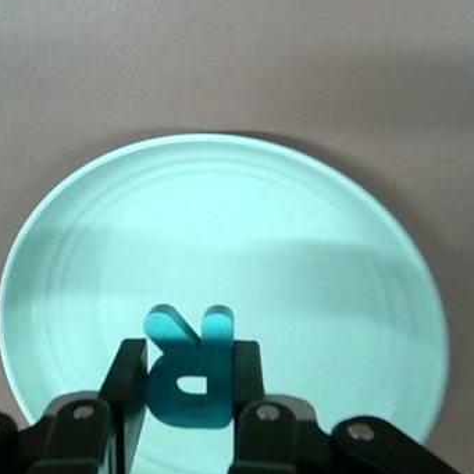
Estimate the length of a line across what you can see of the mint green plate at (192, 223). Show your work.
True size ≈ 18.4 cm
Edges: (4, 271), (437, 293)
Size in the image = √((437 − 4)² + (293 − 271)²) = 434 px
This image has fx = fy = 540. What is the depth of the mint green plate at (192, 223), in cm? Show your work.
Depth = focal length × true size ÷ size in the image = 540 × 18.4 ÷ 434 = 22.9 cm
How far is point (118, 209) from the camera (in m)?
0.247
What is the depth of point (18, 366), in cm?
25.6
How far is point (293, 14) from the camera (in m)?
0.222
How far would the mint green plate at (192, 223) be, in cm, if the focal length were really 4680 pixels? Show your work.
Depth = focal length × true size ÷ size in the image = 4680 × 18.4 ÷ 434 = 198.4 cm
